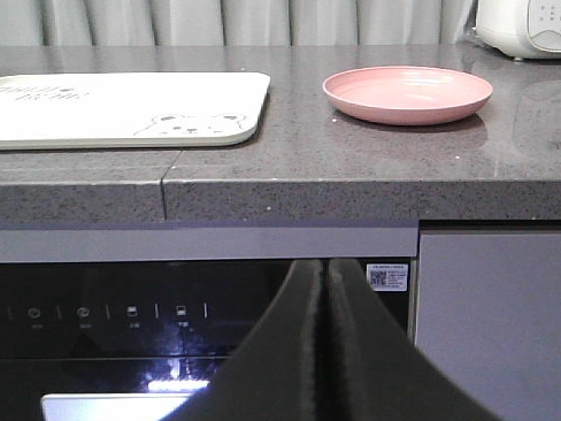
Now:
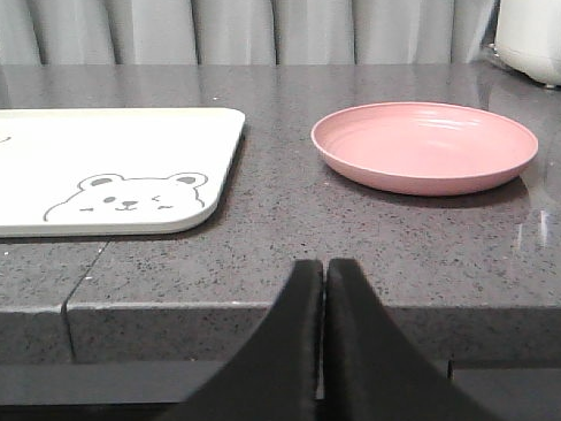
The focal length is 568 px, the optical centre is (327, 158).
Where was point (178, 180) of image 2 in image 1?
[224, 117]
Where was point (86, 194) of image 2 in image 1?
[159, 125]
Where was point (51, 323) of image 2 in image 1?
[152, 192]
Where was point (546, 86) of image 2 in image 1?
[515, 59]
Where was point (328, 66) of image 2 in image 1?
[334, 46]
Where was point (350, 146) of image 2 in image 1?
[351, 96]
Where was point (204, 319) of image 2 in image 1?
[253, 190]
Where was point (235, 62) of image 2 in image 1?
[256, 43]
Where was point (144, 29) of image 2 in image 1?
[180, 16]
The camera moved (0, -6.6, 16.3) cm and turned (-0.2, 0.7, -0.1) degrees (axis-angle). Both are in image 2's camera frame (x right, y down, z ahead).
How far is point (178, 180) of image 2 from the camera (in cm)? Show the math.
Same point in image 1: (224, 117)
Lens distortion: small
Without the rotation = (224, 117) rotated by (0.2, -0.7, 0.1) degrees = (217, 115)
Shift in y = 115 - 180 = -65 px
Pixels from centre = 115 - 158 = -43 px
Depth = (focal length * move down - pixels from centre * move ahead) / shift = (568 * (-6.6) - (-43) * 16.3) / (-65) = (-3748.8 - (-700.9)) / (-65) = -3047.9 / (-65) = 46.9 cm
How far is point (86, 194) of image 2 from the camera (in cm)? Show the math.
Same point in image 1: (159, 125)
Lens distortion: small
Without the rotation = (159, 125) rotated by (0.2, -0.7, 0.1) degrees = (151, 123)
Shift in y = 123 - 194 = -71 px
Pixels from centre = 123 - 158 = -35 px
Depth = (focal length * move down - pixels from centre * move ahead) / shift = (568 * (-6.6) - (-35) * 16.3) / (-71) = (-3748.8 - (-570.5)) / (-71) = -3178.3 / (-71) = 44.8 cm
